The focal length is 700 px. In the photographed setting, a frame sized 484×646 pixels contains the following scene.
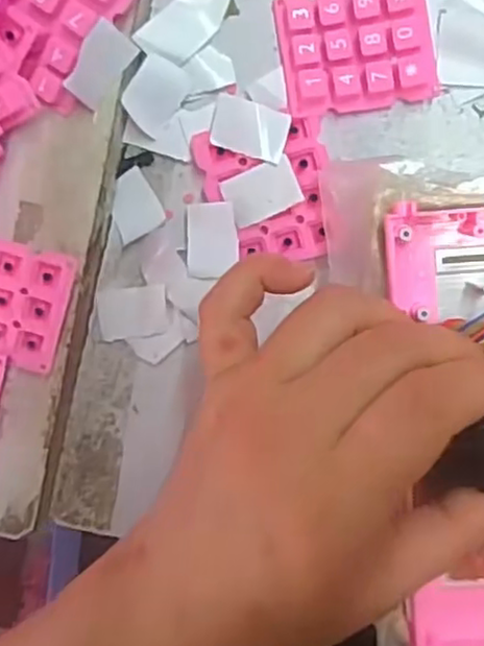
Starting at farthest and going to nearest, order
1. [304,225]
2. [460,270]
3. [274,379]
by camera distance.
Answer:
[304,225] > [460,270] > [274,379]

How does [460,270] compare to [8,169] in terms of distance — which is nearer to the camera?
[460,270]

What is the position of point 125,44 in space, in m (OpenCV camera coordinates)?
(-0.044, -0.106, 0.264)

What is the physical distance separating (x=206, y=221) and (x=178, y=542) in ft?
0.393

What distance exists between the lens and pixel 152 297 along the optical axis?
0.295 m

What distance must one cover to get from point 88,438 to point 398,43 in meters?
0.205

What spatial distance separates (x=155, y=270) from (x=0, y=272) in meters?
0.058

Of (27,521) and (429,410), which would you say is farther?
(27,521)

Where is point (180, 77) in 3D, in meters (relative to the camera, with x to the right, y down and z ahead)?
(-0.024, -0.098, 0.275)

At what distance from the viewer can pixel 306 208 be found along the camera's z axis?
0.897 ft

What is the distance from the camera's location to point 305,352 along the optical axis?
211 millimetres

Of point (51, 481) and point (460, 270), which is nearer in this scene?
point (460, 270)

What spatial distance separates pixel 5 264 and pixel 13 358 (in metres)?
0.040

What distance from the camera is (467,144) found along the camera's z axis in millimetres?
269

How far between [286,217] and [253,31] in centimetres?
7.7

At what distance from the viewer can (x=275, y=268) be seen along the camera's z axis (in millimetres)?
229

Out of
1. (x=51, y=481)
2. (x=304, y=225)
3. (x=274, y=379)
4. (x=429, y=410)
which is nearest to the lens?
(x=429, y=410)

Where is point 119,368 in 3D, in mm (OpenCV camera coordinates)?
(-50, 18, 304)

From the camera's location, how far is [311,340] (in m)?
0.212

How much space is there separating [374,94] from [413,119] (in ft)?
0.064

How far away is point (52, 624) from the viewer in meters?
0.255

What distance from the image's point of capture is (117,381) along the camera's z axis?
0.306m

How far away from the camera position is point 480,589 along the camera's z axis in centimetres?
26.3
